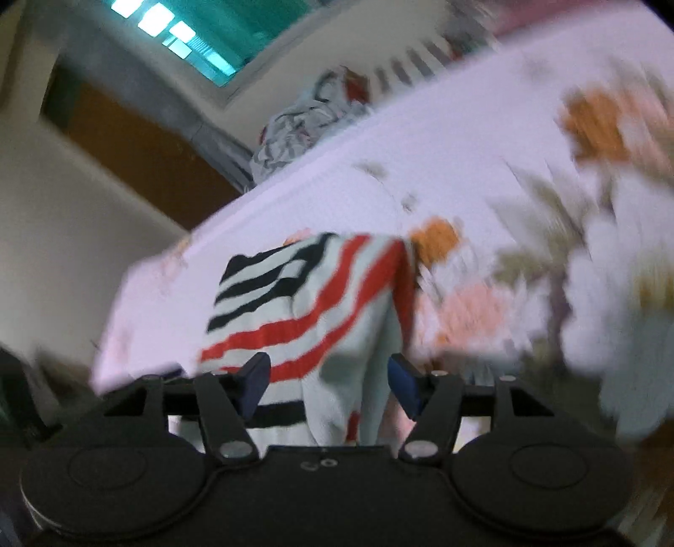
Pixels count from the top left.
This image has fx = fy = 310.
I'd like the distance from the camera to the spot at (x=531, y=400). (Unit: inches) 2.8 inches from the camera.
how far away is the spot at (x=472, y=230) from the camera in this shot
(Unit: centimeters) The spot at (x=472, y=230) sits about 20.7 centimeters away.
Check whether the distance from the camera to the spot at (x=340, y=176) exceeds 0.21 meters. yes
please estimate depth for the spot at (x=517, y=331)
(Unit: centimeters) Around 15.3 centimeters.
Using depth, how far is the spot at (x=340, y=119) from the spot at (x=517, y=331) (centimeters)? Around 124.1 centimeters, point to point.
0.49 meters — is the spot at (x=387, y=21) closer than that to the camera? no
